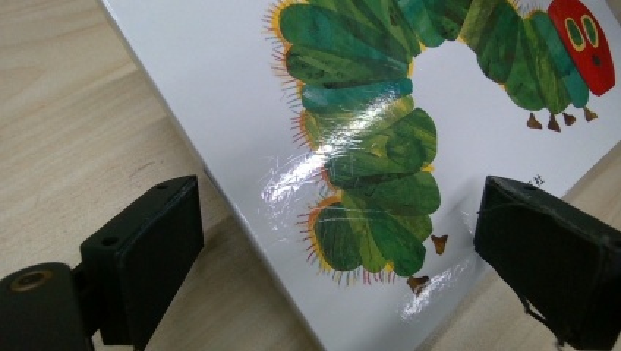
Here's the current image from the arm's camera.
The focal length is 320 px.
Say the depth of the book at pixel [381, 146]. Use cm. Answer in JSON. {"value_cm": 9.0}
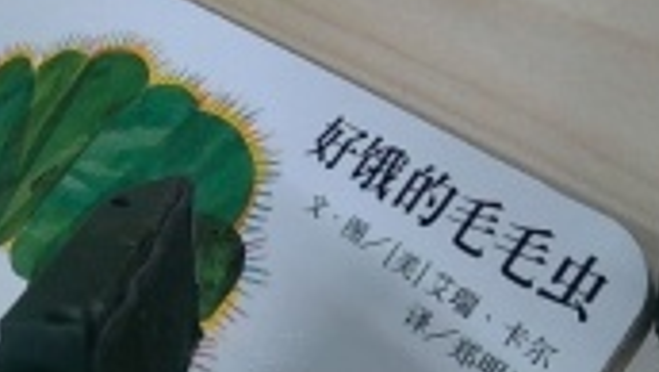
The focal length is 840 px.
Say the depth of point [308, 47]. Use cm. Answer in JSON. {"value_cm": 18.6}
